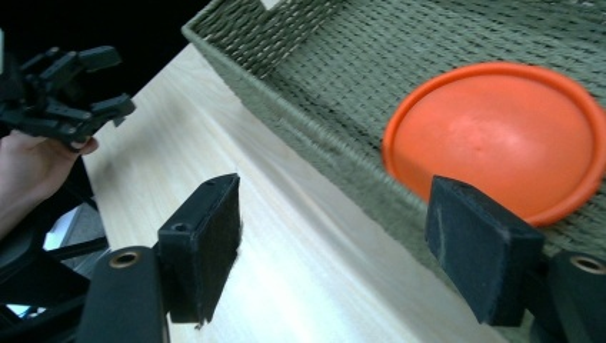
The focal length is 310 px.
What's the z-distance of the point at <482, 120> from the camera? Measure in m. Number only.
0.251
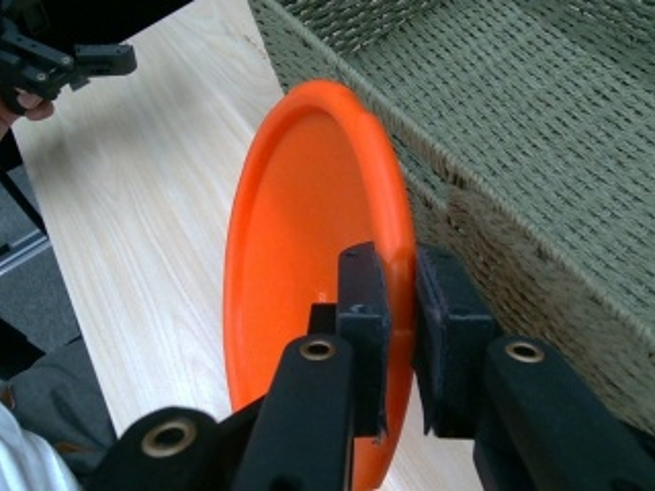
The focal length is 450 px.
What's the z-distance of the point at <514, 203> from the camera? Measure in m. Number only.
0.318
